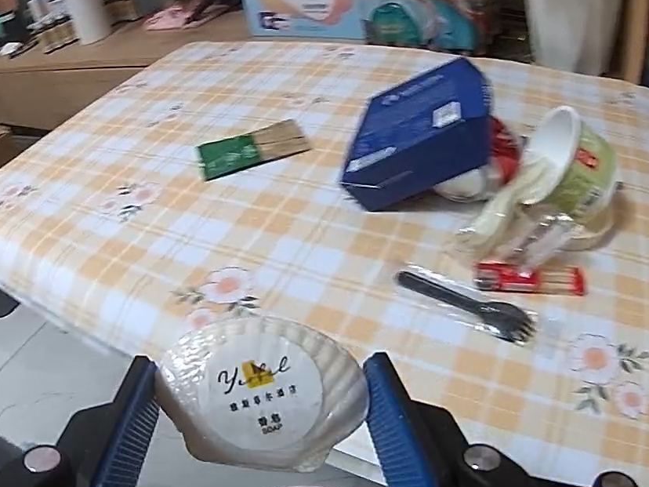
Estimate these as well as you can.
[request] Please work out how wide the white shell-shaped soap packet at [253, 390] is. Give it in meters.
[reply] 0.051 meters
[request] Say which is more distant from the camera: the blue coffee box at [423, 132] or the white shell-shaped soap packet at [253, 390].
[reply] the blue coffee box
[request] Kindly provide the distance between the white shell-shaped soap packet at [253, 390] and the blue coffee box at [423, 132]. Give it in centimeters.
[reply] 30.5 centimeters
